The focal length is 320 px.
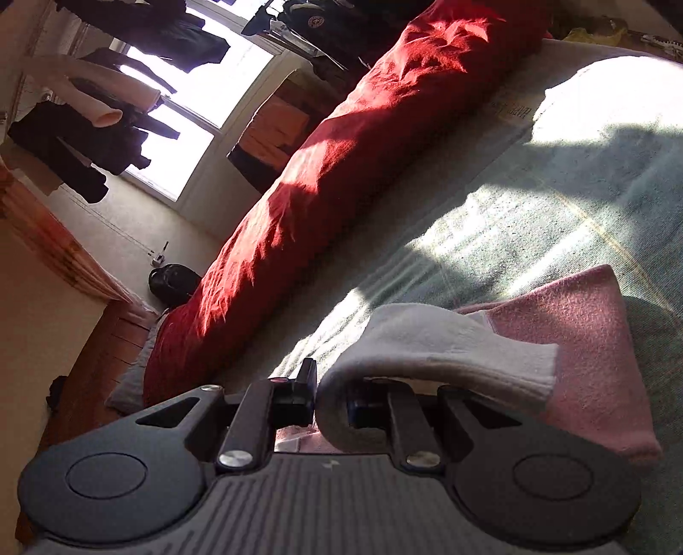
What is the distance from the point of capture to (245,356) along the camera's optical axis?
0.784 m

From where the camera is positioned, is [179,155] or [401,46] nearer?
[401,46]

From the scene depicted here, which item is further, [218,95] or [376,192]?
[218,95]

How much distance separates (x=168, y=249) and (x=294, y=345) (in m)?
2.048

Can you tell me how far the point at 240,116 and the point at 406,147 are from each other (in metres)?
1.986

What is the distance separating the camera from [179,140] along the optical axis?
6.946ft

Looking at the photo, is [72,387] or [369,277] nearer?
[369,277]

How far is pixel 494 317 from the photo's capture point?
0.248 m

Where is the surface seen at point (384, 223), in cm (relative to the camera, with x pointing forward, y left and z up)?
(52.2, -9.1, 11.8)

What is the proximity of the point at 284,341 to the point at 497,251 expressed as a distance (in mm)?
450

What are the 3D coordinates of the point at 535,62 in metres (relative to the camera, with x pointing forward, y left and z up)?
(0.360, -0.363, 0.408)

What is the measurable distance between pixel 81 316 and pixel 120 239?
76.1 centimetres

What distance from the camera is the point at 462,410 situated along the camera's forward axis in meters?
0.073

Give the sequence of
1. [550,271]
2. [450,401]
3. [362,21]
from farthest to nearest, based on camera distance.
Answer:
[362,21] → [550,271] → [450,401]

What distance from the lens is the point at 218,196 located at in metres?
2.397

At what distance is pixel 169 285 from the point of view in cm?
183.1

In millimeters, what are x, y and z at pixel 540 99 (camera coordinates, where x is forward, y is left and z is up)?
(323, -305, 282)

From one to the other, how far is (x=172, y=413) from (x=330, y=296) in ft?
1.598

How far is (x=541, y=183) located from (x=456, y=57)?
0.330 metres

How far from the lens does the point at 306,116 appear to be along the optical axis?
4.808 feet

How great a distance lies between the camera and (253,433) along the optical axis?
0.067 m

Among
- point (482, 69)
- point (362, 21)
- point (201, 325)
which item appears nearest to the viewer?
point (482, 69)

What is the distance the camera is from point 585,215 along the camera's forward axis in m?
0.215
